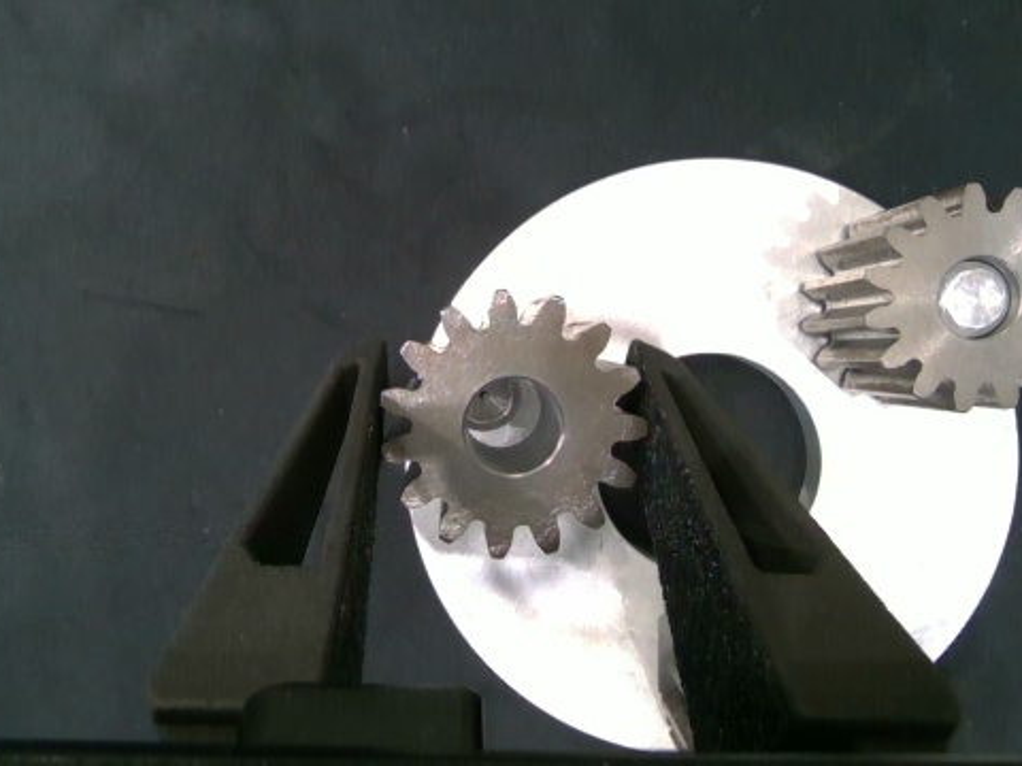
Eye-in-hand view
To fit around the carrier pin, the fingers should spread 0.5 inches.
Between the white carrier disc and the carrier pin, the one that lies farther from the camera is the white carrier disc.
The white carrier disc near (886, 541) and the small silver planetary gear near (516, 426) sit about 4.0 inches from each other.
